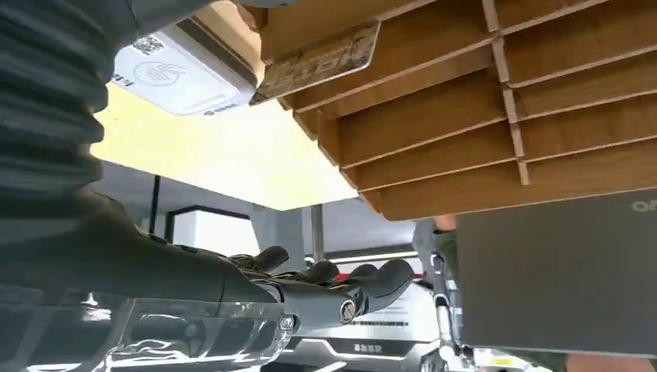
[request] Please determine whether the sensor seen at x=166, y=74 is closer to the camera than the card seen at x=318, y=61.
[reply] no
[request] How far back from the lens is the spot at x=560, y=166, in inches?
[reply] 7.6 in
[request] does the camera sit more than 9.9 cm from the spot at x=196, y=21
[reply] yes
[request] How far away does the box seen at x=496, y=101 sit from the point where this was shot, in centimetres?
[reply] 16.7 cm
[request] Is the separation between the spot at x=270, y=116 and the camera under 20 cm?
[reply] no
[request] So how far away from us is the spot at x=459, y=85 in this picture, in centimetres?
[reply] 18.0 cm
